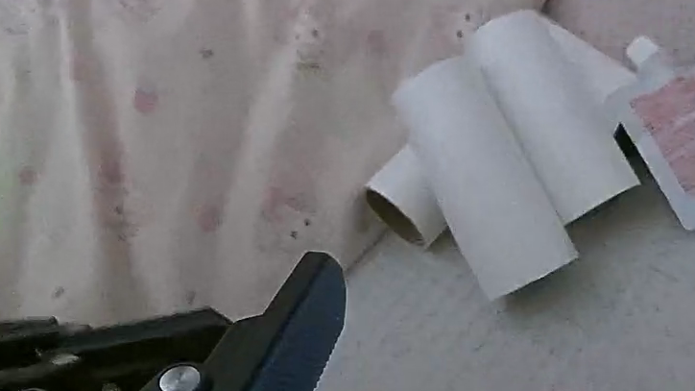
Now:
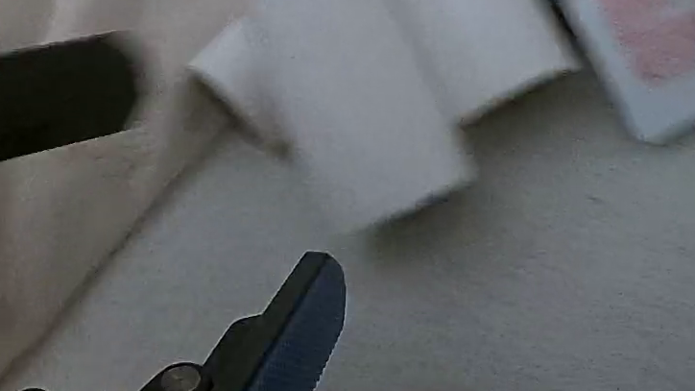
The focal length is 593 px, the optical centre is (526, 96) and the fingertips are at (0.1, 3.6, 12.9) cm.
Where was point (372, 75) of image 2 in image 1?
[514, 195]
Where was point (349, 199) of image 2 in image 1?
[495, 276]
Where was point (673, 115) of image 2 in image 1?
out of view
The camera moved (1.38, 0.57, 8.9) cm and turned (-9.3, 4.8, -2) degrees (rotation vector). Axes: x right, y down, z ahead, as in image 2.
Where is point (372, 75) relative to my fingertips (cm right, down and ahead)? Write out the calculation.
Match in image 1: (514, 195)
Lens distortion: small
Corrected for the turn = (514, 195) rotated by (9.3, -4.8, 2) degrees = (463, 97)
Disparity in x = 463 - 372 = 91 px
Pixels from centre = 463 - 526 = -63 px
Depth = (focal length · move right - pixels from centre · move ahead) / disparity = (593 · 1.38 - (-63) · 8.9) / 91 = (818.34 - (-560.7)) / 91 = 1379.04 / 91 = 15.2 cm
Right of the camera = (x - centre x) · depth / focal length = (372 - 526) · 15.2 / 593 = -3.9 cm
Down from the camera = (y - centre y) · depth / focal length = (75 - 96) · 15.2 / 593 = -0.5 cm
Offset = (right, down, depth) - fingertips = (-3.9, -0.5, 15.2) - (0.1, 3.6, 12.9) = (-4.0, -4.1, 2.3) cm
Would closing now pinch that exact spot? no
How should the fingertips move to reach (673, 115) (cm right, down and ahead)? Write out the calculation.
Match in image 1: out of view, so can't triangulate
Depth ≈ 18.0 cm
Right of the camera = (x - centre x) · depth / focal length = (673 - 526) · 18.0 / 593 = 4.5 cm
Down from the camera = (y - centre y) · depth / focal length = (115 - 96) · 18.0 / 593 = 0.6 cm
Offset = (right, down, depth) - fingertips = (4.5, 0.6, 18.0) - (0.1, 3.6, 12.9) = (4.4, -3.0, 5.1) cm
Would closing now pinch that exact spot? no
